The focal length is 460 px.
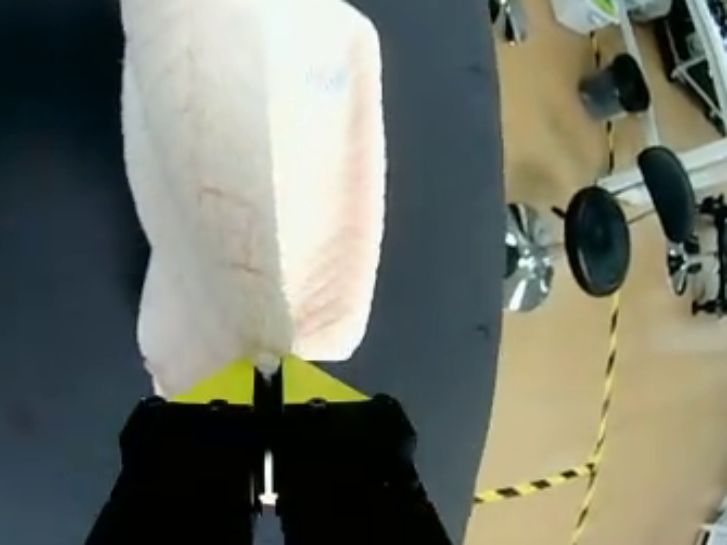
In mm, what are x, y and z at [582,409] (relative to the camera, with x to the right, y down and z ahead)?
(859, 546, 1574)

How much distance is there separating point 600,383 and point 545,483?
43.9 centimetres

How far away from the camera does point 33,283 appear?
271mm

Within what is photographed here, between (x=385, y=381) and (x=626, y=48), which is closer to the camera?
(x=385, y=381)

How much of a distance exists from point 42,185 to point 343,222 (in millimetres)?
243

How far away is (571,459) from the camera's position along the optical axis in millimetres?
1543

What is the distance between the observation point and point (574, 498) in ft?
5.093

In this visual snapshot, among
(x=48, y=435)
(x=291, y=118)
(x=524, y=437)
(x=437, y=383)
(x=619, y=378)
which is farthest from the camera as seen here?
(x=619, y=378)

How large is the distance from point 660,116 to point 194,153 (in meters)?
2.733

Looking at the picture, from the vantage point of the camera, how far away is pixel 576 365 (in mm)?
1563

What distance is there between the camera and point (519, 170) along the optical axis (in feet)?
4.888

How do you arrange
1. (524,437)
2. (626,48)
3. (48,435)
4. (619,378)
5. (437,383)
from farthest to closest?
(626,48)
(619,378)
(524,437)
(437,383)
(48,435)

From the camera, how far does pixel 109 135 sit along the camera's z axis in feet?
0.983

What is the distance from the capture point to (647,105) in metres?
1.560

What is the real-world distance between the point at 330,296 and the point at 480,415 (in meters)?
0.206

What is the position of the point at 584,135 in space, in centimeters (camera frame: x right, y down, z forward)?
(94.3, -51.5, 168.7)

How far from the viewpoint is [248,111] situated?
0.397 feet

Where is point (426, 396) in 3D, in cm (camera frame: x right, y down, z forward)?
(6.0, 11.3, 40.7)

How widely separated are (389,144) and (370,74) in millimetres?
66

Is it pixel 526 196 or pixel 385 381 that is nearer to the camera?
pixel 385 381

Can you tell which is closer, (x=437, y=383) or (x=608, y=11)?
(x=437, y=383)

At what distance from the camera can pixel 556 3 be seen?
1.679 metres

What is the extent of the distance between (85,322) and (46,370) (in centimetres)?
5.0
